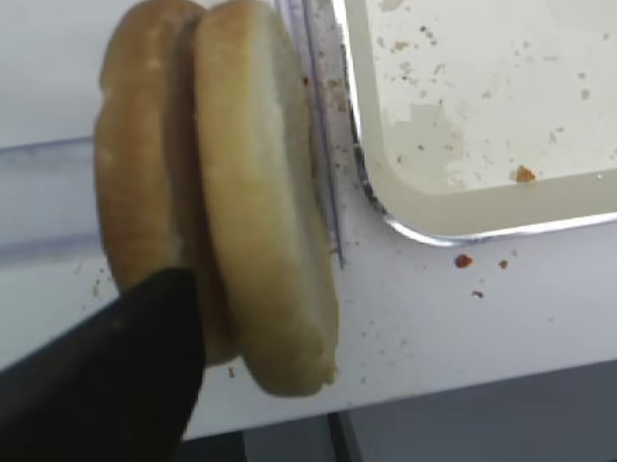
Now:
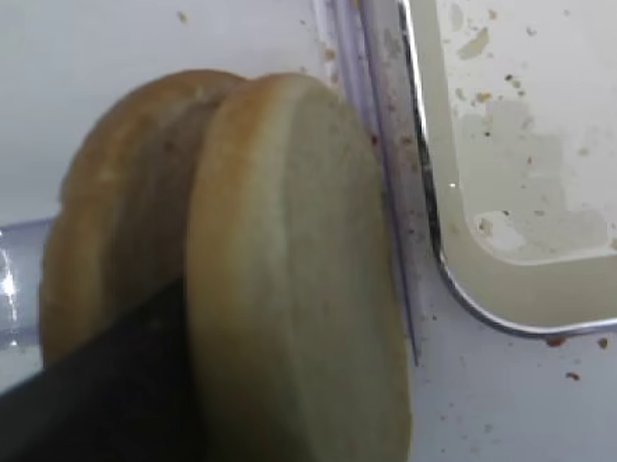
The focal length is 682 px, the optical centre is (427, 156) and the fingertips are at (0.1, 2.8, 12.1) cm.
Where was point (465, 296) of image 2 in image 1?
[386, 213]
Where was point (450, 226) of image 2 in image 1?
[372, 157]
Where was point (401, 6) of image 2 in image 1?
out of view
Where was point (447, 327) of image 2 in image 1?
[367, 252]
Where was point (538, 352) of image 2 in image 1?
[448, 273]
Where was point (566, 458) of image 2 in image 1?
[473, 368]
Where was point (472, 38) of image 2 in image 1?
out of view
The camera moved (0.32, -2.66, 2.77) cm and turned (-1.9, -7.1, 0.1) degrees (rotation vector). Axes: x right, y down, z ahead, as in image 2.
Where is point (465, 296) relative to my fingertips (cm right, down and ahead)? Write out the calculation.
Same point in image 1: (386, 213)
Lens distortion: small
With the camera's turn undone = (386, 213) rotated by (1.9, 7.1, -0.1) degrees = (471, 190)
Shift in y = 190 - 296 = -106 px
Pixels from centre = 190 - 156 = 34 px
Depth = (focal length × move down - pixels from centre × move ahead) / shift = (682 × (-2.66) - 34 × 2.77) / (-106) = (-1814.12 - 94.18) / (-106) = -1908.3 / (-106) = 18.0 cm
Right of the camera = (x - centre x) × depth / focal length = (465 - 427) × 18.0 / 682 = 1.0 cm
Down from the camera = (y - centre y) × depth / focal length = (296 - 156) × 18.0 / 682 = 3.7 cm
From the fingertips = (right, down, depth) - fingertips = (1.0, 3.7, 18.0) - (0.1, 2.8, 12.1) = (0.9, 0.9, 5.9) cm
Is that point where the fingertips would close? no
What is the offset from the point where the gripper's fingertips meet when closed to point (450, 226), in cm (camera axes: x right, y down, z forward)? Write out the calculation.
Same point in image 1: (372, 157)
Lens distortion: small
With the camera's turn undone = (372, 157) rotated by (1.9, 7.1, -0.1) degrees = (457, 134)
Shift in y = 134 - 226 = -92 px
Pixels from centre = 134 - 156 = -22 px
Depth = (focal length × move down - pixels from centre × move ahead) / shift = (682 × (-2.66) - (-22) × 2.77) / (-92) = (-1814.12 - (-60.94)) / (-92) = -1753.18 / (-92) = 19.1 cm
Right of the camera = (x - centre x) × depth / focal length = (450 - 427) × 19.1 / 682 = 0.6 cm
Down from the camera = (y - centre y) × depth / focal length = (226 - 156) × 19.1 / 682 = 2.0 cm
From the fingertips = (right, down, depth) - fingertips = (0.6, 2.0, 19.1) - (0.1, 2.8, 12.1) = (0.5, -0.8, 7.0) cm
Is that point where the fingertips would close? no
